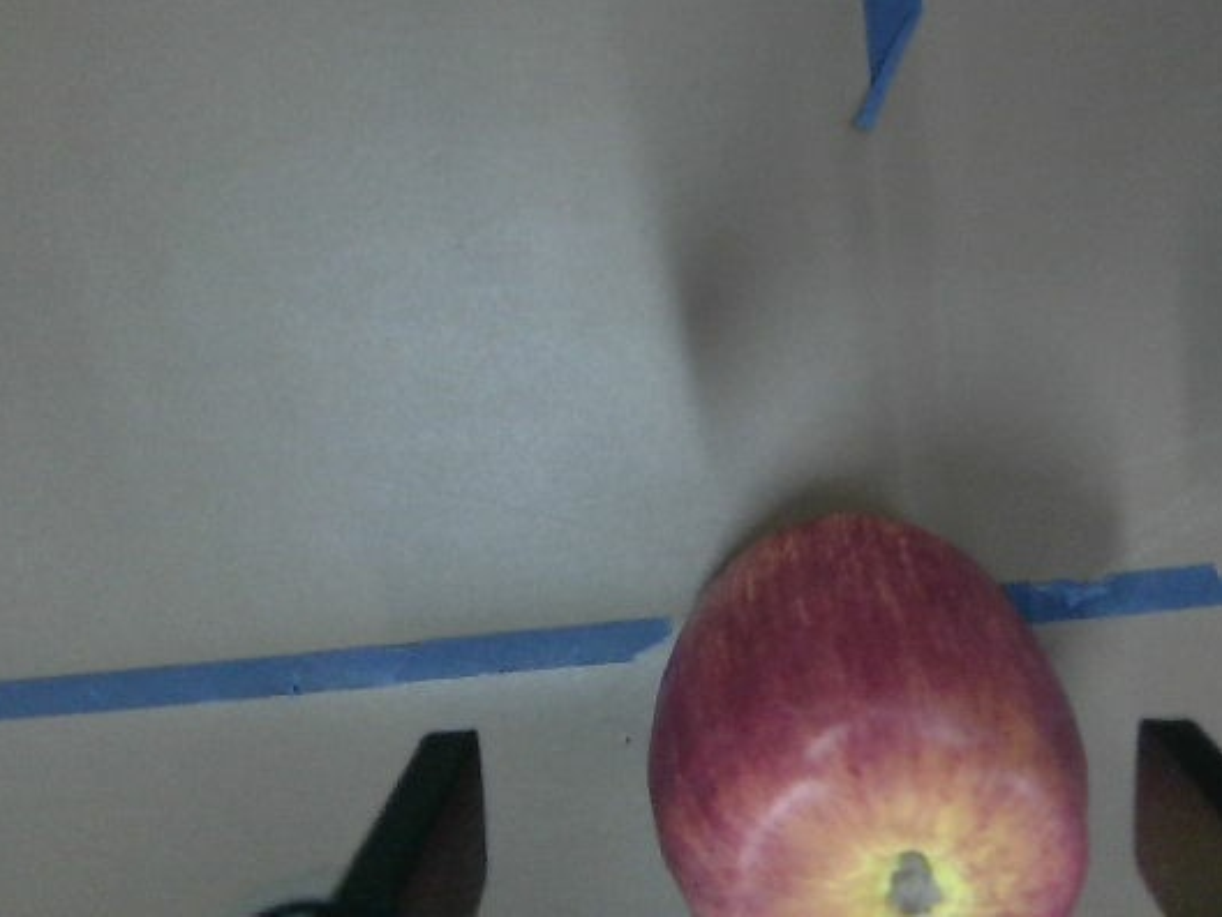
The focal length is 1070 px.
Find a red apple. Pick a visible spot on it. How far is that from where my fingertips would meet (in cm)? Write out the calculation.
Where the fingertips would meet: at (802, 749), depth ≈ 16.0 cm
Red apple: at (869, 749), depth ≈ 16.7 cm
Forward = object depth - fingertip depth = 16.7 - 16.0 = 0.7 cm
Right of the fingertips ≈ 1.1 cm
Down from the fingertips ≈ 0.2 cm
Total distance = √(forward² + right² + down²) = √(0.7² + 1.1² + 0.2²) = 1.3 cm
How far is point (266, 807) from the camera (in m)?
0.242
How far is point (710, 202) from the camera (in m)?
0.195
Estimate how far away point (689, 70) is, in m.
0.188
